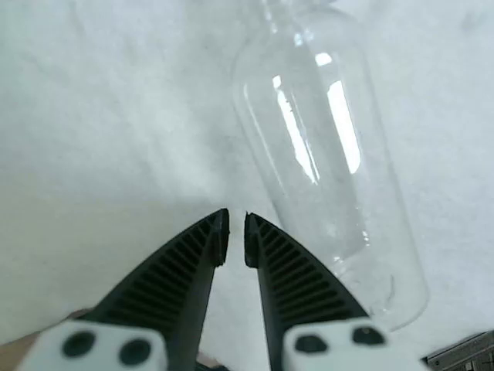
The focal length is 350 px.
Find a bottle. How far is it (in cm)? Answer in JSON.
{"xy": [304, 100], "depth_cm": 13.7}
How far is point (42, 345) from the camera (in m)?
0.07
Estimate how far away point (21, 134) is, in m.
0.12
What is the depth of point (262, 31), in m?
0.13
